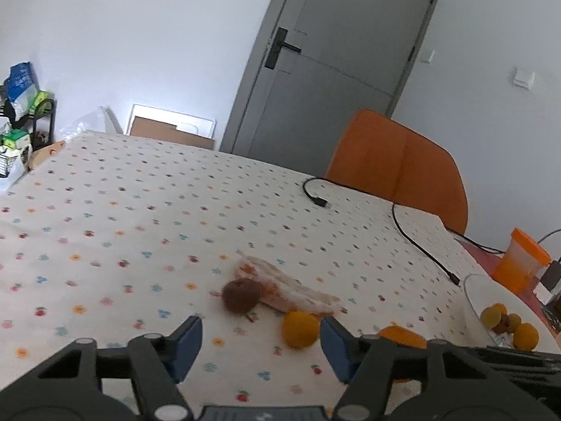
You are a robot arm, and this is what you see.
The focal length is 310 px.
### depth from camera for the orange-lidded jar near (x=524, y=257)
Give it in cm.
roughly 41.7cm

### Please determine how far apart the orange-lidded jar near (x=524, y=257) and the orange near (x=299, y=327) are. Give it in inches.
roughly 19.8in

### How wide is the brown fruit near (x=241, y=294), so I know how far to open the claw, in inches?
roughly 1.0in

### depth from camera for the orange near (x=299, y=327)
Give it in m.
roughly 0.195m

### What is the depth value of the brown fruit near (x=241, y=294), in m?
roughly 0.203m

